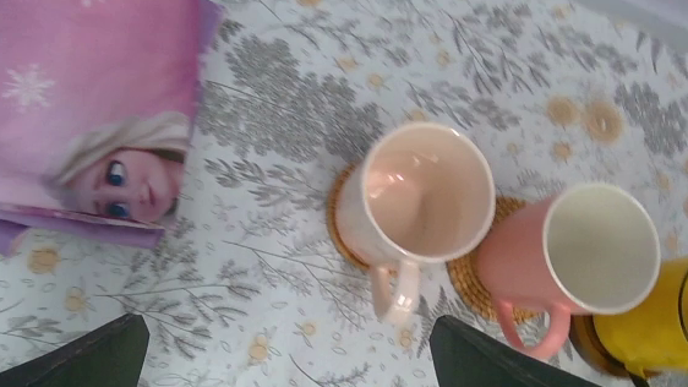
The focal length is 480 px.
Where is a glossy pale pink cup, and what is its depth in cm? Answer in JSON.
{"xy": [578, 251], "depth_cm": 33.9}
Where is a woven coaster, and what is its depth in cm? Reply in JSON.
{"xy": [463, 273], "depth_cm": 38.6}
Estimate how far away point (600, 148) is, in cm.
42.8
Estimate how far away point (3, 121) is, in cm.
32.3
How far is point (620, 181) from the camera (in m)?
0.43
